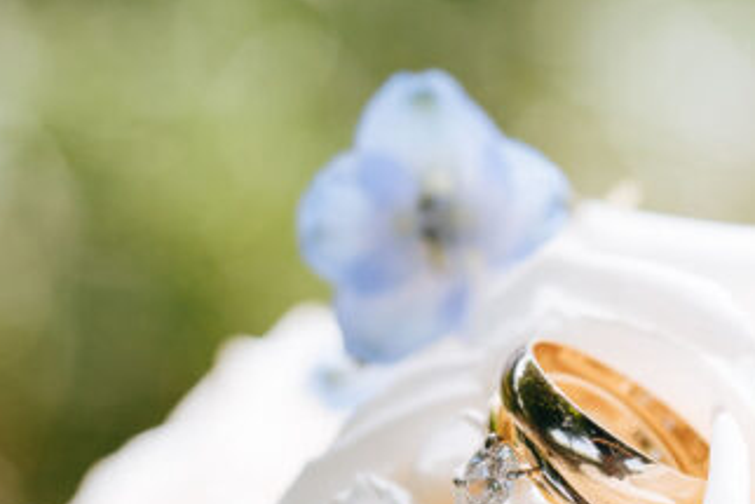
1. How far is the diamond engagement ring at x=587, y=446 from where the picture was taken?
The camera sees the diamond engagement ring at x=587, y=446 at a depth of 28.0 centimetres.
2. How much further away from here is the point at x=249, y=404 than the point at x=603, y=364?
Along the optical axis, the point at x=249, y=404 lies beyond the point at x=603, y=364 by 7.9 centimetres.
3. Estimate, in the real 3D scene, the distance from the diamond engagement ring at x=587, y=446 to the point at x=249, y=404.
The real-world distance between the diamond engagement ring at x=587, y=446 and the point at x=249, y=404 is approximately 9.4 centimetres.
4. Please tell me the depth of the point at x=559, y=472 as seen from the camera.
The point at x=559, y=472 appears at a camera distance of 28.0 centimetres.
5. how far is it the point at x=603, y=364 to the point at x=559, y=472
The point at x=603, y=364 and the point at x=559, y=472 are 1.3 centimetres apart.
